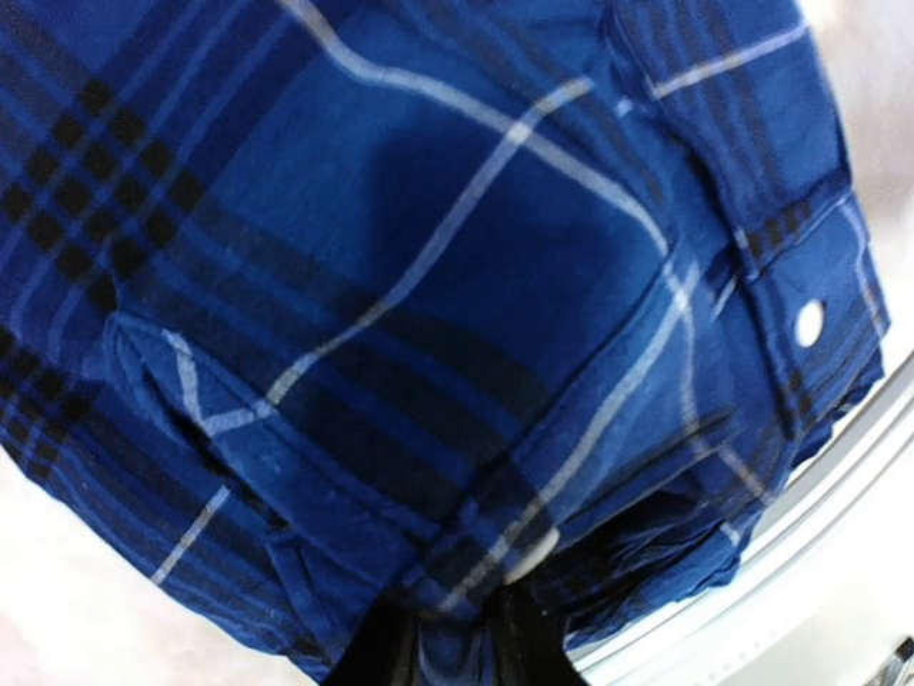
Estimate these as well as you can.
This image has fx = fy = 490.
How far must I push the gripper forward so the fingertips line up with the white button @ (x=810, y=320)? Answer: About 4 cm.
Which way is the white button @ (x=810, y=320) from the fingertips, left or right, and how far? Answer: 10 cm right.
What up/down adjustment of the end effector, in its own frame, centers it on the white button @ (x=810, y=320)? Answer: 4 cm up.
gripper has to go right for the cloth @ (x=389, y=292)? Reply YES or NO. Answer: NO.
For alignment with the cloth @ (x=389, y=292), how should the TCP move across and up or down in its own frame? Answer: 1 cm left, 6 cm up.
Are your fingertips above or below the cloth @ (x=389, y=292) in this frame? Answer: Below.
